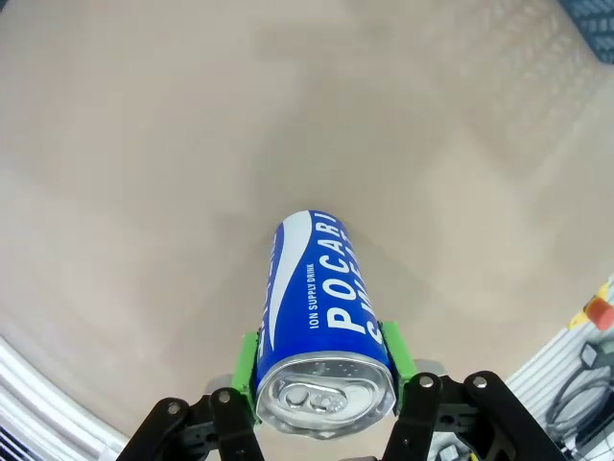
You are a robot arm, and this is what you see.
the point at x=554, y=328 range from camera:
27.4 centimeters
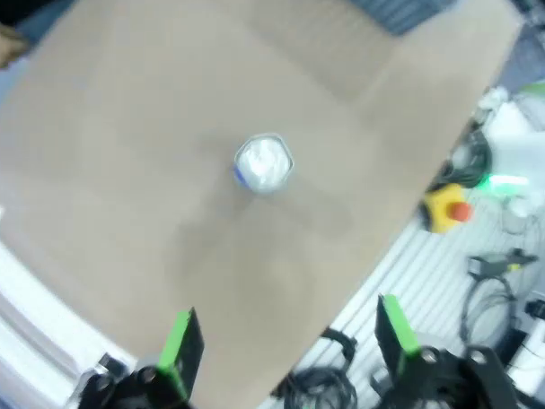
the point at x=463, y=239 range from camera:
62.4 centimeters
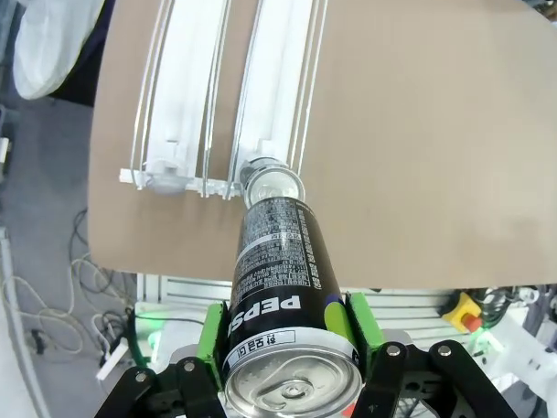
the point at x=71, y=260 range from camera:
128.8 centimeters
